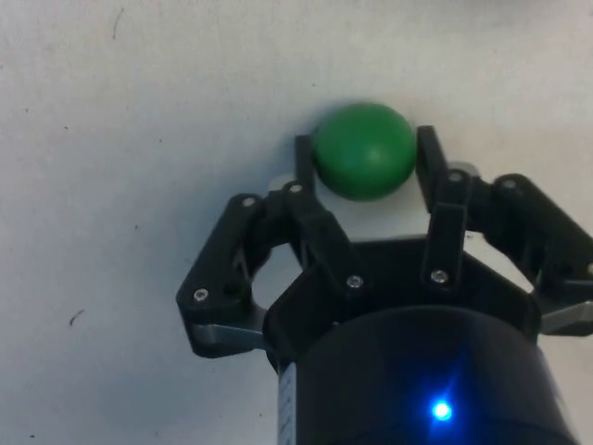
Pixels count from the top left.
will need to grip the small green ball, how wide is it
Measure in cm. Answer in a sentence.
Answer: I'd put it at 4.2 cm.
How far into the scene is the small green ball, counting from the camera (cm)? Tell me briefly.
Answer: Looks like 22.6 cm.
